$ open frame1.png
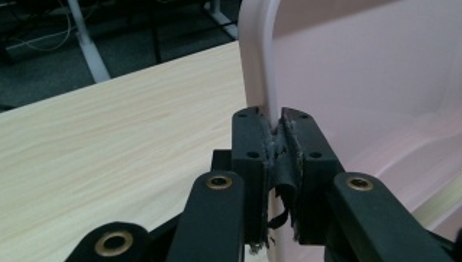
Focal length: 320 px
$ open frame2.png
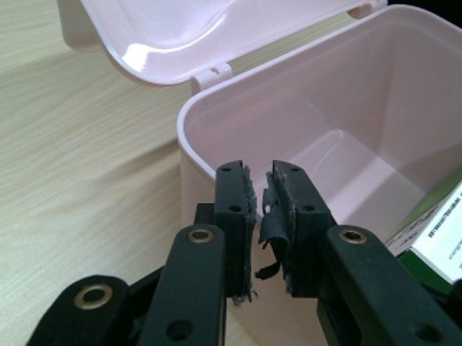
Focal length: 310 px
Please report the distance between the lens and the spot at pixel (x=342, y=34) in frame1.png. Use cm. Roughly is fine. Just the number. 16
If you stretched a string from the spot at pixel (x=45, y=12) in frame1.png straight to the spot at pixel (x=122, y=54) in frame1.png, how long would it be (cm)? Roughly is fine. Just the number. 61
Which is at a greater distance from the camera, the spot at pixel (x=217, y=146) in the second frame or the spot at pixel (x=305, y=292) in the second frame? spot at pixel (x=217, y=146) in the second frame
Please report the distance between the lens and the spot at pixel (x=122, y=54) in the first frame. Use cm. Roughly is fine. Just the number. 162
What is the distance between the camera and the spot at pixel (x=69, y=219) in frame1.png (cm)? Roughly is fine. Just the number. 33
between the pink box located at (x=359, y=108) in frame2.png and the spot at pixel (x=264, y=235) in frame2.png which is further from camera pink box located at (x=359, y=108) in frame2.png
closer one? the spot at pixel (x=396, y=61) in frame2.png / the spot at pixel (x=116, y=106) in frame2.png spot at pixel (x=396, y=61) in frame2.png
